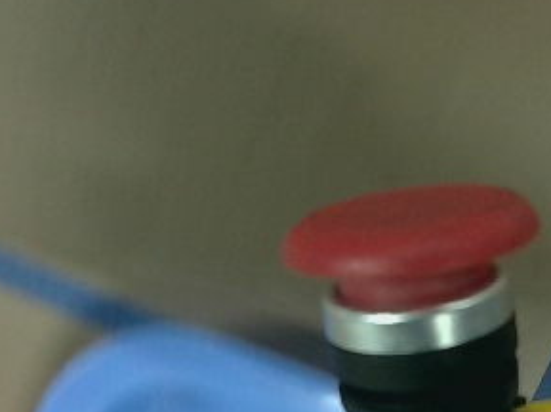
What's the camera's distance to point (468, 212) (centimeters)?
~12.4 cm
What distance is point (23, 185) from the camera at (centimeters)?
~25.7 cm
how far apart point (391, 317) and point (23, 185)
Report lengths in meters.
~0.161 m
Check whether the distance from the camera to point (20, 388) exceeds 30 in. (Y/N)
N
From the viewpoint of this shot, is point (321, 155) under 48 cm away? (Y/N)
Y
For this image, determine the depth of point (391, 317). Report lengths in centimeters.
~12.3 cm
